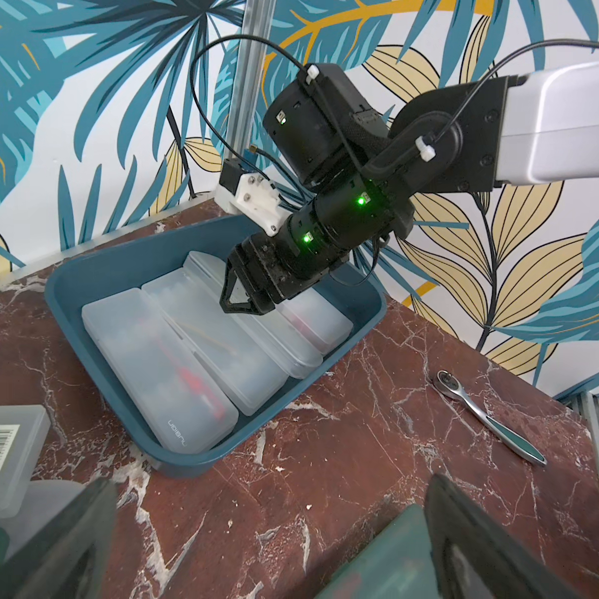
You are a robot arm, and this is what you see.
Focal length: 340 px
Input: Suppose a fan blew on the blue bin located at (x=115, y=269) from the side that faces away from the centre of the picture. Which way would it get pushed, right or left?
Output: right
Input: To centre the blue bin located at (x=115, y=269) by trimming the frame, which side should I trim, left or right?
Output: right
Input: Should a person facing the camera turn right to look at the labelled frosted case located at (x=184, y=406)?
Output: yes
